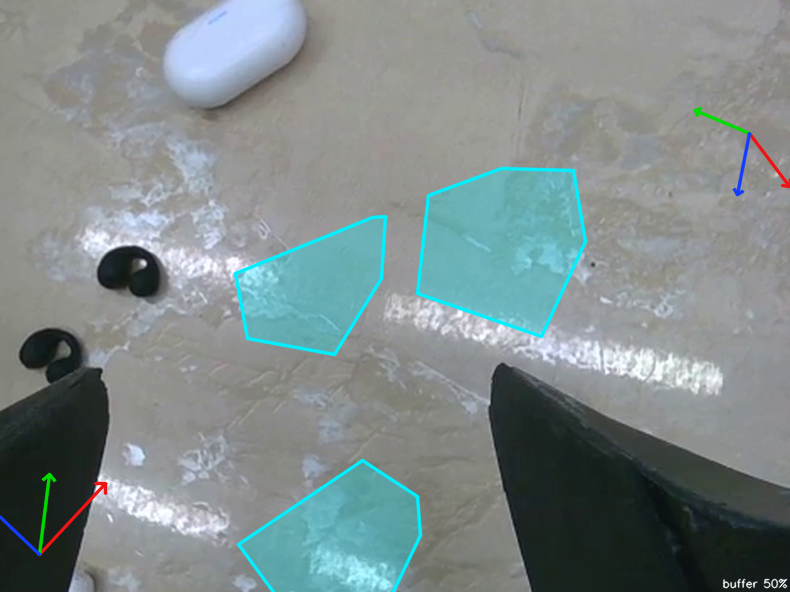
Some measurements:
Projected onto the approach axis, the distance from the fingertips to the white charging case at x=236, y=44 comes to 179 mm.
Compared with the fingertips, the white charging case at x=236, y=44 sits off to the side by 27 mm to the left.
